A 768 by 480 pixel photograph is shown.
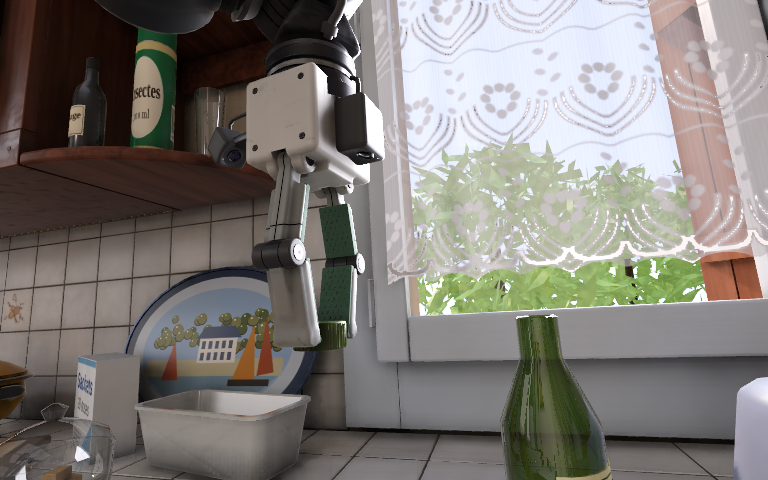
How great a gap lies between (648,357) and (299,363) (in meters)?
0.523

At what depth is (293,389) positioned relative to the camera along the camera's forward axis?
25.30 inches

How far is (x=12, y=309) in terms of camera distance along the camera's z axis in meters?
0.947

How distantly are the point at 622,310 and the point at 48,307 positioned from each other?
47.09 inches

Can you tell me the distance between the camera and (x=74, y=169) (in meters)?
0.581

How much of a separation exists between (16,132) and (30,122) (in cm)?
2.4

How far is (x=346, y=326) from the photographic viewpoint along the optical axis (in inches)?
9.53

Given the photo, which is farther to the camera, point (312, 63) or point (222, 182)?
point (222, 182)

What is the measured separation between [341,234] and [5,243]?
1.189 m

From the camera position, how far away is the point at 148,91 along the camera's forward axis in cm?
61.6

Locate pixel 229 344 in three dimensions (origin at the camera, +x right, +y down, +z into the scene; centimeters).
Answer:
(-28.7, 19.4, 70.9)

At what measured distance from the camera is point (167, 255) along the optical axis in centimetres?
83.4

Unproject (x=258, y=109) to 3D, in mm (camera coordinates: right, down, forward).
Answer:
(-78, -81, 236)

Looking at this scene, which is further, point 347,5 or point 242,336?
point 242,336

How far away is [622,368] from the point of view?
21.56 inches

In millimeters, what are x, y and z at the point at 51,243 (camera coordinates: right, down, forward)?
(-821, 9, 944)

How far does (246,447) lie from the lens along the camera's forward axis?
469 mm

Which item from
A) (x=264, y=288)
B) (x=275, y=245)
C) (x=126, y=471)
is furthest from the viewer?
(x=264, y=288)

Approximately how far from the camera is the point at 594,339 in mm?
532

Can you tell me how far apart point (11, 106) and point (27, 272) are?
57.0 centimetres

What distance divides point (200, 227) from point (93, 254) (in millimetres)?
305

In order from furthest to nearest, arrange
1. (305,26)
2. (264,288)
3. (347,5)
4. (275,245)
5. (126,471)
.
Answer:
1. (264,288)
2. (126,471)
3. (347,5)
4. (305,26)
5. (275,245)

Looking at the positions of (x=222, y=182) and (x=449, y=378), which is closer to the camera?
(x=449, y=378)
